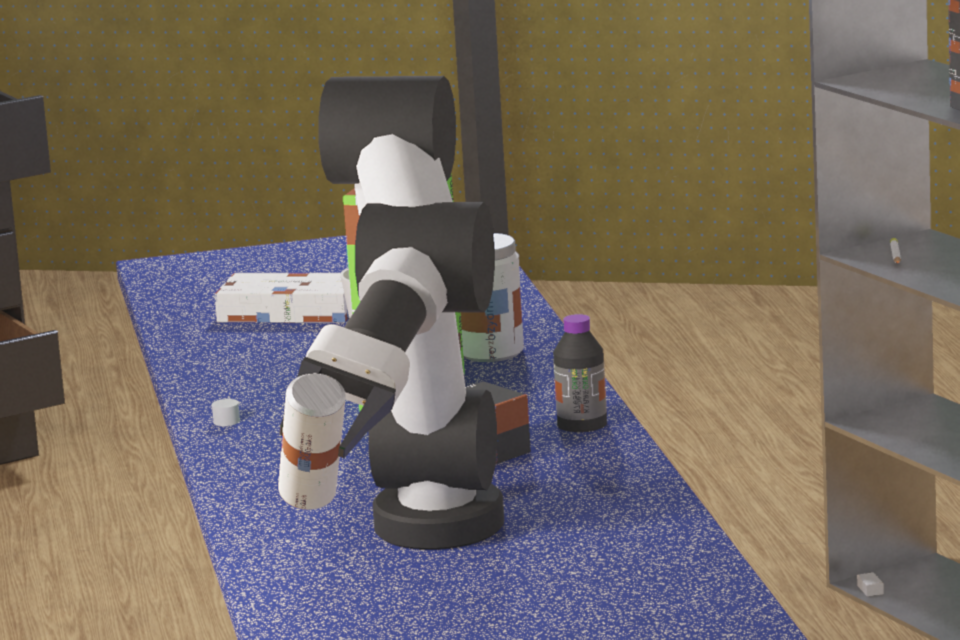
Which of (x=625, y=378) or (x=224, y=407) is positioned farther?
(x=625, y=378)

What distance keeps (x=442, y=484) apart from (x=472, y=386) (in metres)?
0.300

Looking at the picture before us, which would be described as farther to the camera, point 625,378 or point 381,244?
point 625,378

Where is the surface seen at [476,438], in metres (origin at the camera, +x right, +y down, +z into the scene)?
(-0.004, 0.123, 3.384)

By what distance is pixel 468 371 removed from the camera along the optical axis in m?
3.973

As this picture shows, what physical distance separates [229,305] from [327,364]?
1207 millimetres

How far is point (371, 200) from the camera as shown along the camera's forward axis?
10.425 feet

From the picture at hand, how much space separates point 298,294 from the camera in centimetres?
419.4

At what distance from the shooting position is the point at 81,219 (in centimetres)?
670.0

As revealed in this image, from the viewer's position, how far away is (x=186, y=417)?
3871mm

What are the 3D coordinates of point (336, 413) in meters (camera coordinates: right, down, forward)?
(-0.129, 0.084, 2.917)

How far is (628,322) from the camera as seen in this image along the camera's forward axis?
20.268 feet

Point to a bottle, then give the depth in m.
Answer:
(579, 378), 3.716 m

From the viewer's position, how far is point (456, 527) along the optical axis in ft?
11.165

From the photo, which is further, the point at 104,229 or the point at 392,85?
the point at 104,229

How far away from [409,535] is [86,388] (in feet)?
8.744

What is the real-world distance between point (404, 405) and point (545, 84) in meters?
3.023

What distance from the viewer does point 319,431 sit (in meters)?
2.923

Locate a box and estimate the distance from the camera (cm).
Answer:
[282, 298], 420.1 cm
